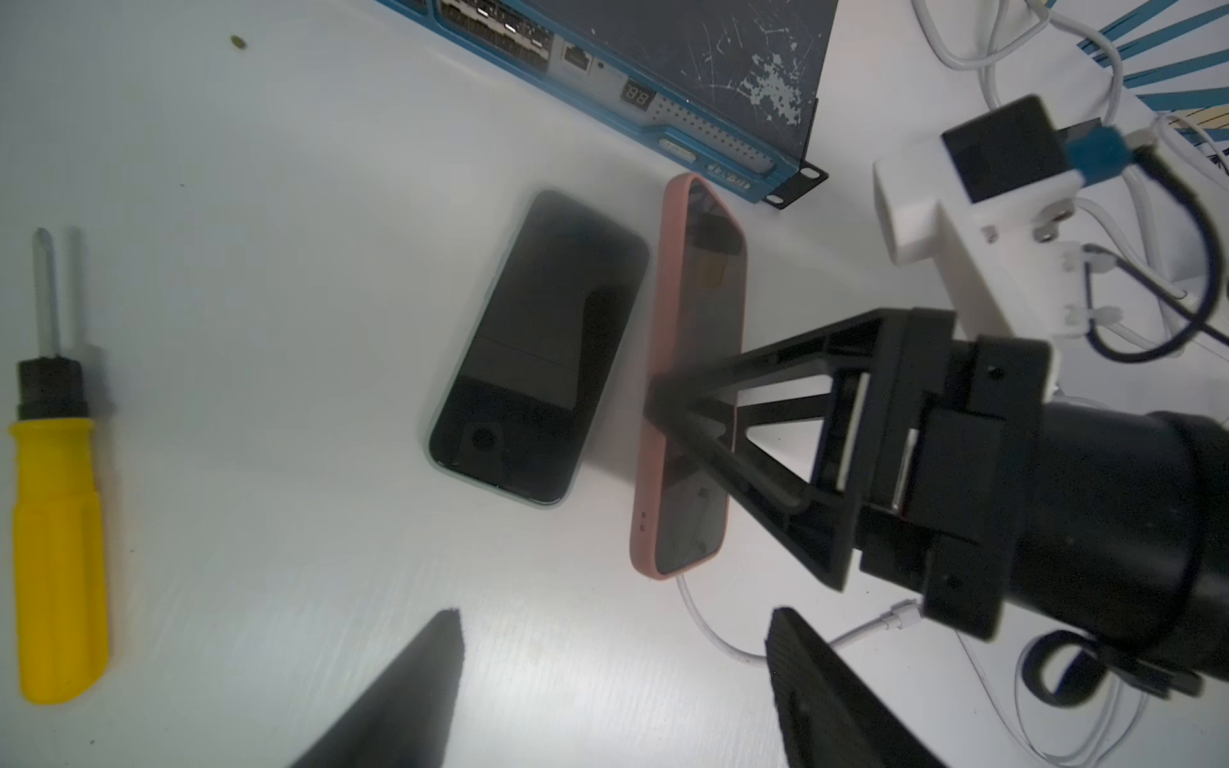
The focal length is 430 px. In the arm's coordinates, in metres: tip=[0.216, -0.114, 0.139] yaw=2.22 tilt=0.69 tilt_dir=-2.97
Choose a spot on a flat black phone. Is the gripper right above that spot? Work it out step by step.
Flat black phone: pixel (539, 353)
Spot straight below the gripper: (523, 524)
Error right in the picture: about 0.005 m
Error up in the picture: about 0.080 m
Picture right, in the arm's axes = (cos(yaw), sin(yaw)) = (cos(2.22), sin(2.22)) = (-0.605, 0.797)
Picture up, in the arm's axes = (-sin(yaw), cos(yaw)) = (-0.797, -0.605)
Move = error right * picture right + error up * picture up = 0.005 * (-0.605, 0.797) + 0.080 * (-0.797, -0.605) = (-0.067, -0.044) m
Goal = tip + move = (0.216, -0.114) + (-0.067, -0.044) = (0.149, -0.158) m
Distance to move = sqrt((-0.067)^2 + (-0.044)^2) = 0.080 m
Lined up (within 0.02 m)? 0.080 >= 0.02, so no
